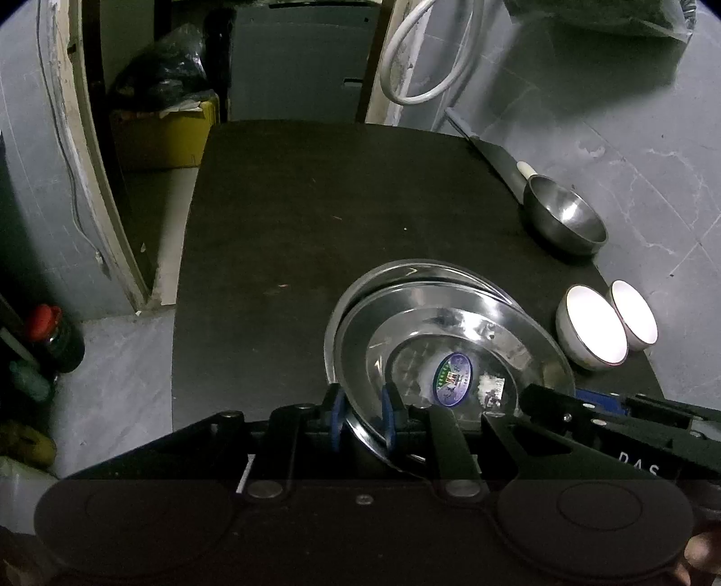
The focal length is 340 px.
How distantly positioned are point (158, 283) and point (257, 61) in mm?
838

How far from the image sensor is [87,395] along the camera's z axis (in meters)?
0.792

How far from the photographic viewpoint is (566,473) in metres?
0.059

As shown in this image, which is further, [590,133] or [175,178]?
[175,178]

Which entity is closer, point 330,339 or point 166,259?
point 330,339

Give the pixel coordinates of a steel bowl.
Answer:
(565, 216)

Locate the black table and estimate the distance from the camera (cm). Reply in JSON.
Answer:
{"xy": [315, 203], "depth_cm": 33.4}

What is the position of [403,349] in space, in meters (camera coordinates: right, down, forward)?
(0.026, 0.026, 0.223)

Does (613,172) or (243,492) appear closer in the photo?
(243,492)

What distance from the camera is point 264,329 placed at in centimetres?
24.2

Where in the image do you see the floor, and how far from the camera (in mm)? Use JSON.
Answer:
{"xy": [120, 376], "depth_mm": 863}

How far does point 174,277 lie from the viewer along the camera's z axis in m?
1.098

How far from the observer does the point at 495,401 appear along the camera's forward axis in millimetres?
198

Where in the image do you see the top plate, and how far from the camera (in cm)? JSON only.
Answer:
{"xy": [450, 325], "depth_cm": 23.5}

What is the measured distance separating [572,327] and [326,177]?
301 millimetres

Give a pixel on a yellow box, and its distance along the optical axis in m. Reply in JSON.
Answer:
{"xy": [171, 135], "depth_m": 1.249}

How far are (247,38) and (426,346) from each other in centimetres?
102.7

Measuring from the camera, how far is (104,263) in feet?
2.536

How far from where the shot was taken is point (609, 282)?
36.7 cm

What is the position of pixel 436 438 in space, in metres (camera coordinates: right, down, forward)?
(0.019, 0.034, 0.082)

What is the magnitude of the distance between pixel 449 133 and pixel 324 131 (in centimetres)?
37.5

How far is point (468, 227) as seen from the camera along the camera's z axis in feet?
1.183

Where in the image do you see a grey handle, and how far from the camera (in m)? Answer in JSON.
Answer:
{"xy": [487, 149], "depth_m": 0.489}
